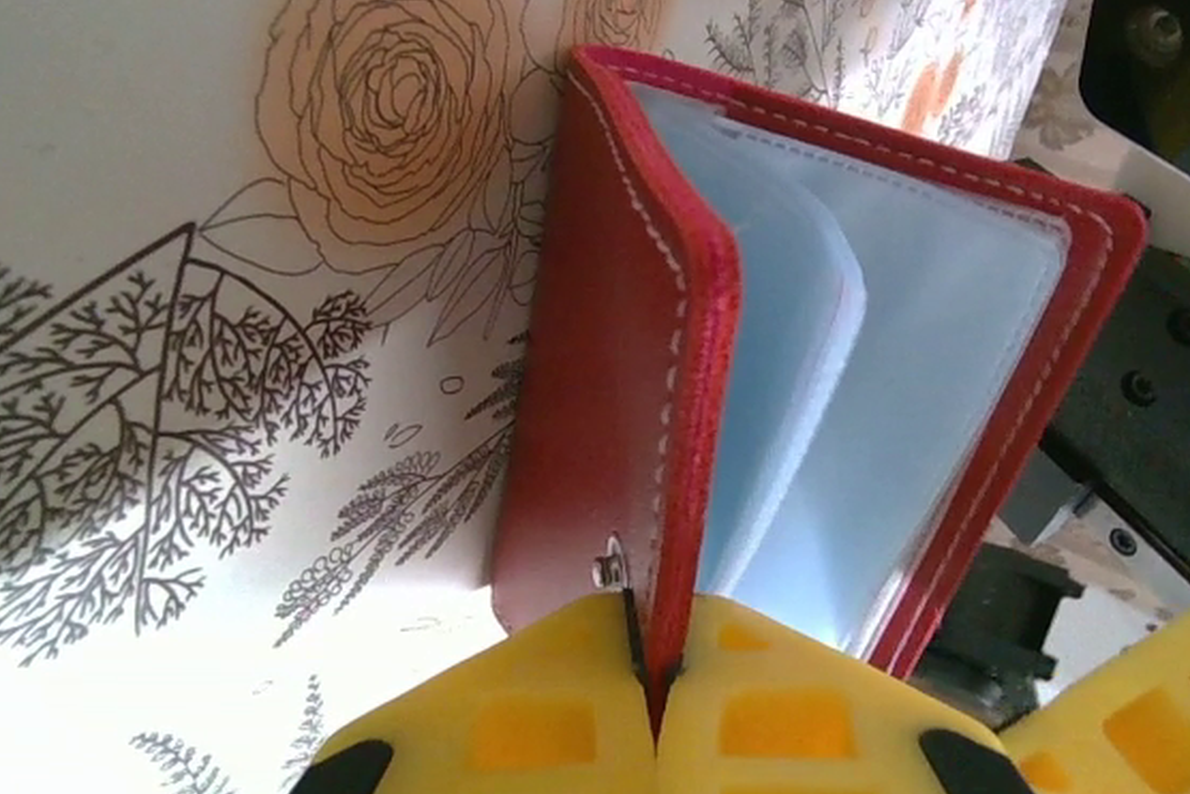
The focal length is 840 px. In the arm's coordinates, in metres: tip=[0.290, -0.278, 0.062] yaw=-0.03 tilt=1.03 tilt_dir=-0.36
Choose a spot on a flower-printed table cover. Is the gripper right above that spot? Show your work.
Flower-printed table cover: pixel (138, 78)
Going straight down, the gripper lands at: (353, 466)
Error right in the image ≈ -0.007 m
Error up in the image ≈ 0.059 m
Image right, in the arm's axes = (cos(yaw), sin(yaw)) = (cos(-0.03), sin(-0.03)) = (1.000, -0.030)
Image up, in the arm's axes = (-sin(yaw), cos(yaw)) = (0.030, 1.000)
Move = error right × image right + error up × image up = -0.007 × (1.000, -0.030) + 0.059 × (0.030, 1.000) = (-0.005, 0.059) m
Goal = tip + move = (0.290, -0.278) + (-0.005, 0.059) = (0.285, -0.219) m
Length of the move = √((-0.005)² + 0.059²) = 0.059 m
Lined up (within 0.02 m)? 0.059 ≥ 0.02, so no
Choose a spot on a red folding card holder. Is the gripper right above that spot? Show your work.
Red folding card holder: pixel (613, 354)
Going straight down, the gripper lands at: (353, 466)
Error right in the image ≈ 0.016 m
Error up in the image ≈ 0.023 m
Image right, in the arm's axes = (cos(yaw), sin(yaw)) = (cos(-0.03), sin(-0.03)) = (1.000, -0.030)
Image up, in the arm's axes = (-sin(yaw), cos(yaw)) = (0.030, 1.000)
Move = error right × image right + error up × image up = 0.016 × (1.000, -0.030) + 0.023 × (0.030, 1.000) = (0.017, 0.023) m
Goal = tip + move = (0.290, -0.278) + (0.017, 0.023) = (0.307, -0.255) m
Length of the move = √(0.017² + 0.023²) = 0.029 m
Lined up (within 0.02 m)? 0.029 ≥ 0.02, so no
